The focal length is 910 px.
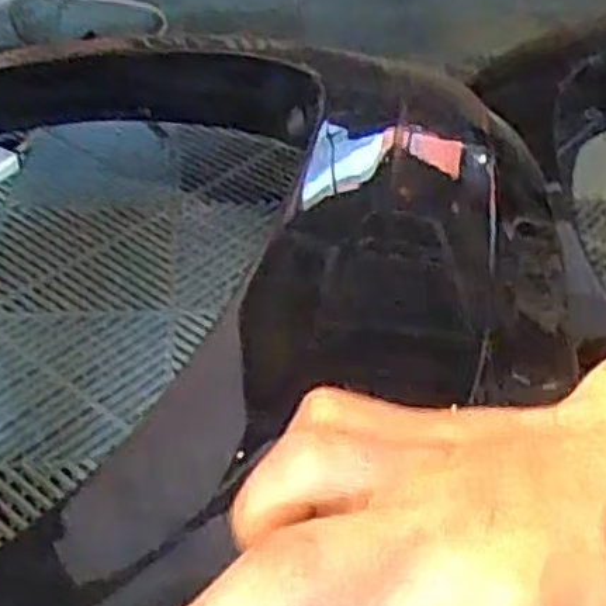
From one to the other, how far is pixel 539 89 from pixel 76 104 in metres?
0.62

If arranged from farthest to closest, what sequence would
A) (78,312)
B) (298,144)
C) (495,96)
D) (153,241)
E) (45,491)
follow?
(495,96) → (298,144) → (153,241) → (78,312) → (45,491)

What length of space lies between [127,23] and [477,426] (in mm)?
1361

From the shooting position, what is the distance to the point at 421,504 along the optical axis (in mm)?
227

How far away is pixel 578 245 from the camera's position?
1.01 meters

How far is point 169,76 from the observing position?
112.8 cm

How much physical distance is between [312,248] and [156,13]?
52.4 cm

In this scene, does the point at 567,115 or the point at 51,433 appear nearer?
the point at 51,433

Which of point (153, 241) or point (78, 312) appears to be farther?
point (153, 241)

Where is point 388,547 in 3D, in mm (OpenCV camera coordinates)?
(21, 59, 216)

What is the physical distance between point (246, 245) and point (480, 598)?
32.96 inches

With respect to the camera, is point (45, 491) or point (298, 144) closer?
point (45, 491)

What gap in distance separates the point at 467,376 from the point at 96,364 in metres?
0.62

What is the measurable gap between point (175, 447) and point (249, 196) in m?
0.35

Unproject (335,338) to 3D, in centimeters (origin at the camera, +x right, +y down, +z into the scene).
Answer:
(4.4, 4.9, 125.3)

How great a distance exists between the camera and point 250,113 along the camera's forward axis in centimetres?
114.7

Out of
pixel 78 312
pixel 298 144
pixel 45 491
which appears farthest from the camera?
pixel 298 144

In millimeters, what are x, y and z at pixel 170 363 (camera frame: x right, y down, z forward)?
(-128, 59, 879)

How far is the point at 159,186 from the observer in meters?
1.08

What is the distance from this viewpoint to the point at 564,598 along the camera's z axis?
216mm

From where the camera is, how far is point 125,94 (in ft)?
3.80

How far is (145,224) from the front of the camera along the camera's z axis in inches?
41.14

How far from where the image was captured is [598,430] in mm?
260
